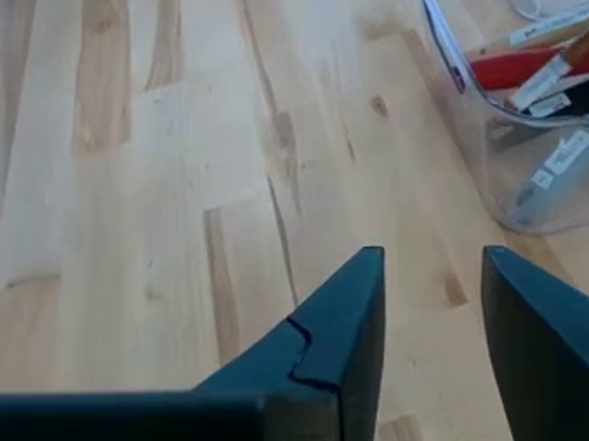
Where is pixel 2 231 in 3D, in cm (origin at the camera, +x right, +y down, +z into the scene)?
(-18.2, 0.6, 39.5)

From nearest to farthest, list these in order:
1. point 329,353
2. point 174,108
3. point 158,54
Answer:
point 329,353 → point 174,108 → point 158,54

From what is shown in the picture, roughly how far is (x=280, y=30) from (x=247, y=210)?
17.2 centimetres

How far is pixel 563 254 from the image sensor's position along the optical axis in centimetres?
28.7

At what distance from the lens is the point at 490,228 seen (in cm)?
30.7

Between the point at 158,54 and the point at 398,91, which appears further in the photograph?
the point at 158,54

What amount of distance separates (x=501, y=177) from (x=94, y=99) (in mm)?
307

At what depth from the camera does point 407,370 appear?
277mm

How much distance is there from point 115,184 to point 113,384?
5.35 inches

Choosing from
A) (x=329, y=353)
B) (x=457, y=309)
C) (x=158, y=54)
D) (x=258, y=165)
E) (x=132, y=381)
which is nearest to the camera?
(x=329, y=353)

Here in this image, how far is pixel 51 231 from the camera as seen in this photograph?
1.265ft

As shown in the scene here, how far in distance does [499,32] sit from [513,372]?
36.3 cm

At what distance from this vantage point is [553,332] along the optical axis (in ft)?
0.227

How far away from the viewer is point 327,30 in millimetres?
434

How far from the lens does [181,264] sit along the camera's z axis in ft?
1.135

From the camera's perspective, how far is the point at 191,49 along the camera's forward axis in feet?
1.505

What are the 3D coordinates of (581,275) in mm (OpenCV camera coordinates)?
(149, 29, 278)

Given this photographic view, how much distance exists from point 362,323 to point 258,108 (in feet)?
1.130

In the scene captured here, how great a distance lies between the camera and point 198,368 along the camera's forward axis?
307 millimetres

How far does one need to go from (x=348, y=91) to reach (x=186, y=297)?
175 mm

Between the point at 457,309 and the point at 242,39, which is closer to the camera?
the point at 457,309

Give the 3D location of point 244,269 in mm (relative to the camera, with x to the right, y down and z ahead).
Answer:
(-27, 28, 333)

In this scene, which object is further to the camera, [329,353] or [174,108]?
[174,108]
